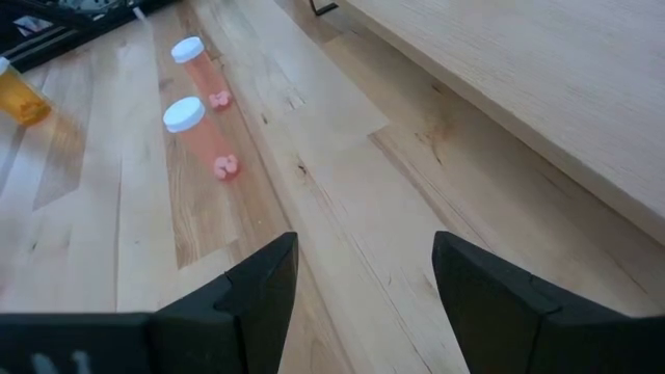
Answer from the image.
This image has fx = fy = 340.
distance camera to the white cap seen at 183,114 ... 0.217 meters
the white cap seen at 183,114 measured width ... 0.027 meters
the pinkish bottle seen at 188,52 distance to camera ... 0.278 meters
